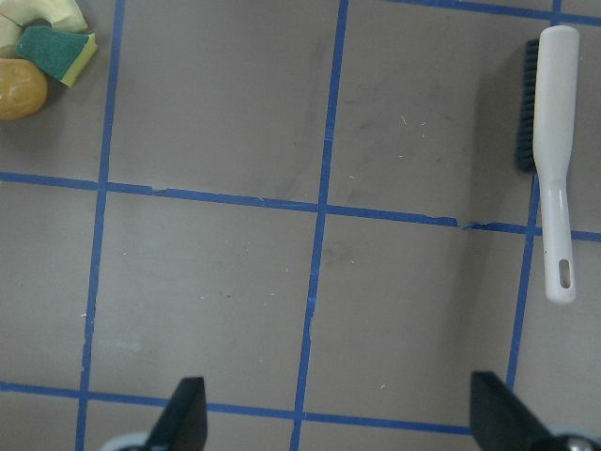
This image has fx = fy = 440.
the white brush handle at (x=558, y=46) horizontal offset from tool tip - 9.5 inches right
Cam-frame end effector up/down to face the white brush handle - Up
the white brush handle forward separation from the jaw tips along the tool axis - 11.8 inches
